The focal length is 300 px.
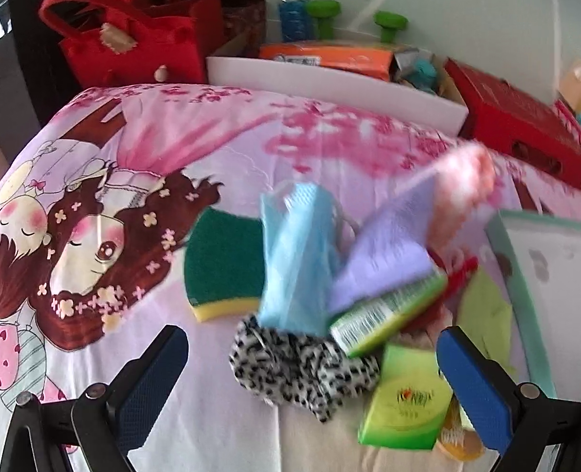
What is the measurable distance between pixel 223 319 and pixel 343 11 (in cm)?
67.5

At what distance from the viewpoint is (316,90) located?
39.1 centimetres

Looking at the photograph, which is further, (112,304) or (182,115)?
(182,115)

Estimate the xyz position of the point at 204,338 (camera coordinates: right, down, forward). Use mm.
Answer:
(-57, 66, 179)

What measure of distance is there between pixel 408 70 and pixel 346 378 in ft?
1.577

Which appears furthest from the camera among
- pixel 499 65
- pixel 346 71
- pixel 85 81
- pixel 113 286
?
pixel 499 65

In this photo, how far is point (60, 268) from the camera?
0.652 feet

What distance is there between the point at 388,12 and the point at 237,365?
71.2 centimetres

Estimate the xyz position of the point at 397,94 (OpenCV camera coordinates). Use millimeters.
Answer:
(149, -204, 366)

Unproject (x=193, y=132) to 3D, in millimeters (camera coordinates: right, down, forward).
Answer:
(-112, -118, 310)

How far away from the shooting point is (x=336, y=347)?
15.3 cm

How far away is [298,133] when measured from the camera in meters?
0.318

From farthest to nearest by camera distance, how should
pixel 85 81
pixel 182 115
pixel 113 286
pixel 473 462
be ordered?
pixel 85 81, pixel 182 115, pixel 113 286, pixel 473 462

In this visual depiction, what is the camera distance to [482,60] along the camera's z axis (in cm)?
50.6

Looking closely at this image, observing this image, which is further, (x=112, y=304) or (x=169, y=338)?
(x=112, y=304)

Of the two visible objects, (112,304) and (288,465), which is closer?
(288,465)

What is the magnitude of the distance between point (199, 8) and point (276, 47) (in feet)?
0.522

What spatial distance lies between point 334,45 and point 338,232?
1.253 ft

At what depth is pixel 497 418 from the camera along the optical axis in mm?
53

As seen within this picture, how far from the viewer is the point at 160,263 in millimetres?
211

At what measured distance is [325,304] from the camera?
144mm

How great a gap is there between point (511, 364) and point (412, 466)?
119 mm

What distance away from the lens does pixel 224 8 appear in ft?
1.609
